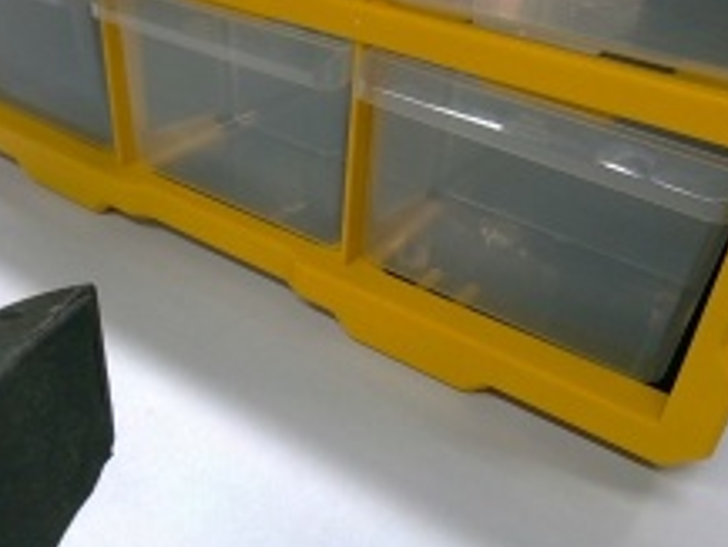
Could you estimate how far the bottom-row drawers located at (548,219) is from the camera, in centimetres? about 22.4 centimetres
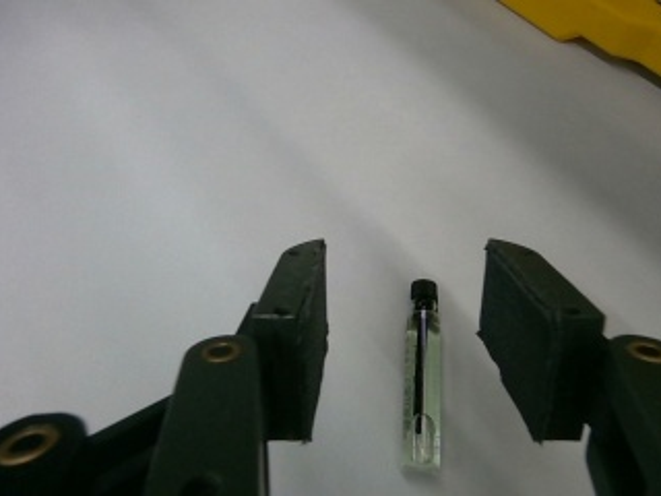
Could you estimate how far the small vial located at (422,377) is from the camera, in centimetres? about 12.3 centimetres
